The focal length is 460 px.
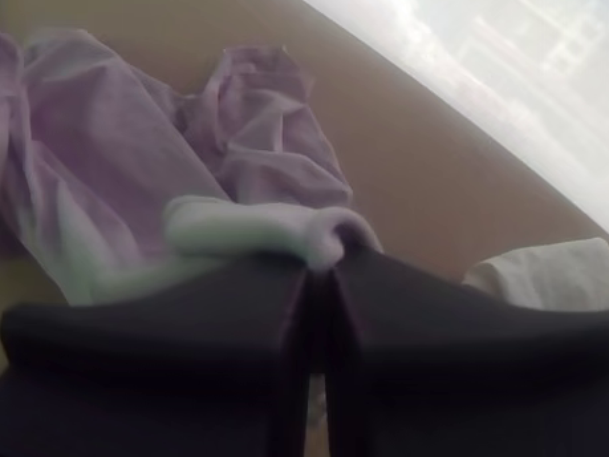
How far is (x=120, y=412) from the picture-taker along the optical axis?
0.040 metres

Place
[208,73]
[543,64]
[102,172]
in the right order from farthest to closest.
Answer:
[543,64] → [208,73] → [102,172]

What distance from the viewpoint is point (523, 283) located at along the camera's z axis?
401mm

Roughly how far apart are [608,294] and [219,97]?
467 millimetres

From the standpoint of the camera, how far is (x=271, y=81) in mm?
495

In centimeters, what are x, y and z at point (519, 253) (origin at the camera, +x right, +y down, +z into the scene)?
(22.0, 3.4, 43.8)

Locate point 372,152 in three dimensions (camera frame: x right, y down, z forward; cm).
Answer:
(7.3, -8.2, 48.6)

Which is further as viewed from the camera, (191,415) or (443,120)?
(443,120)

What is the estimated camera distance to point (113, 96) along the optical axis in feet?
1.356

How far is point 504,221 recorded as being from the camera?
0.483m

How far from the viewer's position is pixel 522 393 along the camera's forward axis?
42 mm

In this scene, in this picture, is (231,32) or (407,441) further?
(231,32)

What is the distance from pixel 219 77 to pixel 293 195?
16.0 cm

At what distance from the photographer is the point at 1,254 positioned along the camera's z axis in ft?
1.196

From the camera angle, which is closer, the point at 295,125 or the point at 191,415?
the point at 191,415

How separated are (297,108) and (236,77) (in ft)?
0.258

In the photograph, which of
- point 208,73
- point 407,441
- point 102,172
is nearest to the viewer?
point 407,441

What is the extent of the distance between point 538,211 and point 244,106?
364 mm

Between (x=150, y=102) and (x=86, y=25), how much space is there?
17.0cm

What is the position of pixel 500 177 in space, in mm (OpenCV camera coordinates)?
(233, -53, 506)

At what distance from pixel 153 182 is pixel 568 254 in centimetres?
42.8

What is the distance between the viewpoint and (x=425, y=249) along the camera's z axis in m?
0.454

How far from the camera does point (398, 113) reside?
0.514 metres
